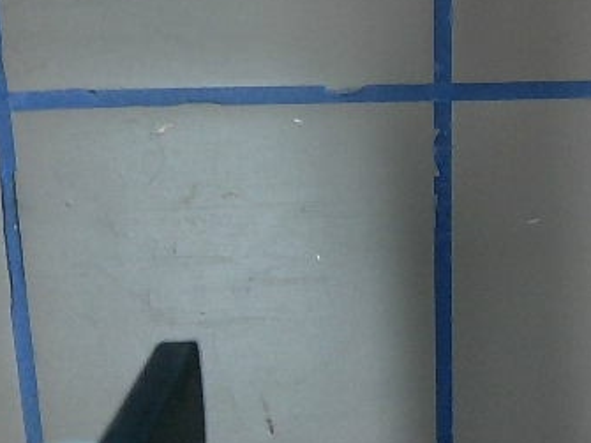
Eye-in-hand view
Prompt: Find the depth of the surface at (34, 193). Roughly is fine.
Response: 47 cm

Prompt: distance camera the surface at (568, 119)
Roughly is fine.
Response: 44 cm

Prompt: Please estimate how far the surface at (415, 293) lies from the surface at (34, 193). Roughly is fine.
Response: 22 cm

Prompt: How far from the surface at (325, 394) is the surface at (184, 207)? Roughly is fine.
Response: 14 cm

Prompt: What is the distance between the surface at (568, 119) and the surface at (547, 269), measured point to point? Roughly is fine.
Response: 9 cm

